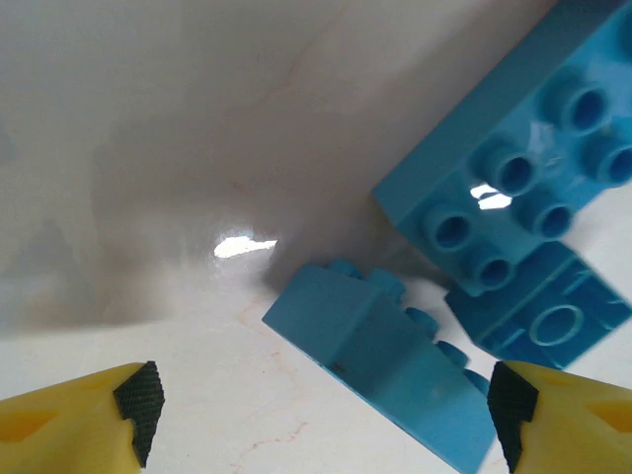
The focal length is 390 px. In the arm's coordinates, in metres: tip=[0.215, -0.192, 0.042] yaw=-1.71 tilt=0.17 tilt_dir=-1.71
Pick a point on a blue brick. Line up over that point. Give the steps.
Blue brick: at (387, 364)
Going straight down, the gripper lands at: (309, 322)
Offset right in the picture ≈ 0.013 m
Offset up in the picture ≈ 0.011 m, ignoring height (the point only appears below the landing spot because of the viewpoint)
Picture right, in the arm's axes = (cos(yaw), sin(yaw)) = (cos(-1.71), sin(-1.71)) = (-0.139, -0.990)
Picture up, in the arm's axes = (-sin(yaw), cos(yaw)) = (0.990, -0.139)
Move = offset right · picture right + offset up · picture up = 0.013 · (-0.139, -0.990) + 0.011 · (0.990, -0.139) = (0.009, -0.014) m
Goal = tip + move = (0.215, -0.192) + (0.009, -0.014) = (0.224, -0.206) m
Length of the move = √(0.009² + (-0.014)²) = 0.017 m
Lined up to begin with (within 0.02 m)? 0.017 < 0.02, so yes
